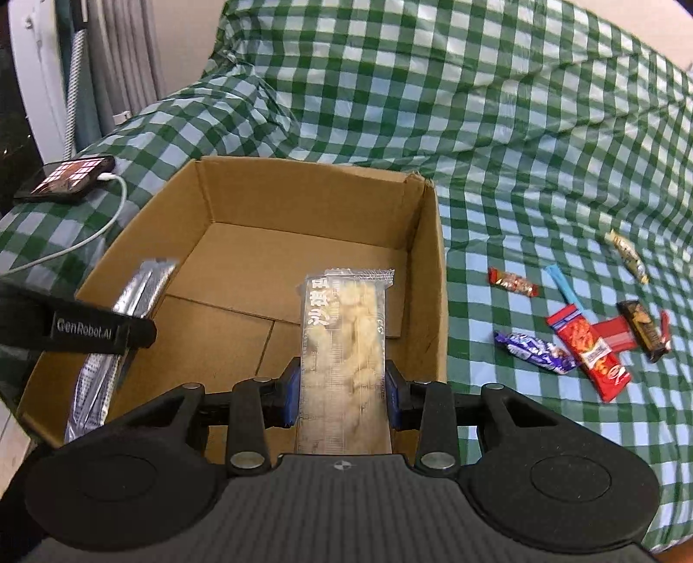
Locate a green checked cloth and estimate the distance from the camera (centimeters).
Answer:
[498, 108], 45.9 centimeters

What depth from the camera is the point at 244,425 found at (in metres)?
0.069

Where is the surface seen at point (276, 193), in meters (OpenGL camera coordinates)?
(-0.078, 0.113, -0.364)

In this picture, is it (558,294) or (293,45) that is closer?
(558,294)

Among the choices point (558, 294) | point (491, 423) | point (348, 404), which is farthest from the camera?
point (558, 294)

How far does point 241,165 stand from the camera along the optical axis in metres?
0.342

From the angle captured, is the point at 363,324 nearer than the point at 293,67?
Yes

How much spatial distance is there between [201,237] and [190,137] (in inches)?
5.88

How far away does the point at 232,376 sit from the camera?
276 millimetres

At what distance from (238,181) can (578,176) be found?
1.962 feet

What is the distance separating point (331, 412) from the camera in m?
0.117

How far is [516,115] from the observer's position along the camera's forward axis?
0.450 m

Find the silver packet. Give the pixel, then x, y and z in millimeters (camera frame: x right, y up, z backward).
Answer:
(130, 299), at (-142, -6, -184)

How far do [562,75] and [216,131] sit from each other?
0.615 metres

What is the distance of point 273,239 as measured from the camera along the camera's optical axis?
0.393m

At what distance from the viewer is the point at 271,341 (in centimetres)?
30.3

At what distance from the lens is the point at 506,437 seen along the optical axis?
6.1cm

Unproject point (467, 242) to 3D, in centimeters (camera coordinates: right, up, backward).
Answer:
(18.0, 6.8, -44.2)

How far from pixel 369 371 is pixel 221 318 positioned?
0.757 feet
